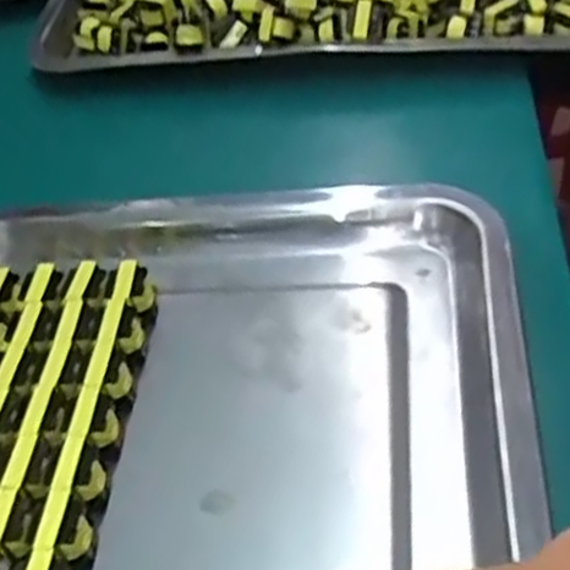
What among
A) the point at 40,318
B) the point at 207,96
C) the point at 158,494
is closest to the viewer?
the point at 158,494

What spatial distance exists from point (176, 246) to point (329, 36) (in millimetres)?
190

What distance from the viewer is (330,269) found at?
0.439 m

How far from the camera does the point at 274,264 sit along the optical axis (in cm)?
44.6

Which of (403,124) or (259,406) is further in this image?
(403,124)

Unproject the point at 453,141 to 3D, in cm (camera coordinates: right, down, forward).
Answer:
(9.5, -8.1, 50.9)

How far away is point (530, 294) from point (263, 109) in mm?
223

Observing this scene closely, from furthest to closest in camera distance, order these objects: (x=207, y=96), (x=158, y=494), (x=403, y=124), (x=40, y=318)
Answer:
(x=207, y=96) → (x=403, y=124) → (x=40, y=318) → (x=158, y=494)

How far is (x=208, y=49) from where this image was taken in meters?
0.570

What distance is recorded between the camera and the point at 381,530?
0.341 m

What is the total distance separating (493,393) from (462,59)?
0.790ft

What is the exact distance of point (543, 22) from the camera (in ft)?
1.774

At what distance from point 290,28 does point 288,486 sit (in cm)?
30.6

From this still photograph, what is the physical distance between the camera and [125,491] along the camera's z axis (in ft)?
1.196

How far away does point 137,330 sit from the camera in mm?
407

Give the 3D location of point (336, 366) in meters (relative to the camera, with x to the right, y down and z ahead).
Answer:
(0.023, 0.035, 0.395)

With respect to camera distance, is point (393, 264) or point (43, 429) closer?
point (43, 429)

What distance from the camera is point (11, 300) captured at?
0.427 metres

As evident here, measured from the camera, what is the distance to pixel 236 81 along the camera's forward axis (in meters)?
0.559

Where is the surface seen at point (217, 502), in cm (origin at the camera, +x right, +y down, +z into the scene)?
(-2.6, 8.4, 35.3)

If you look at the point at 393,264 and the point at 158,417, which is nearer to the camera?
the point at 158,417

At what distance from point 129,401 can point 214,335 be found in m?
0.051

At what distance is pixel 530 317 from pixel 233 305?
13.9cm
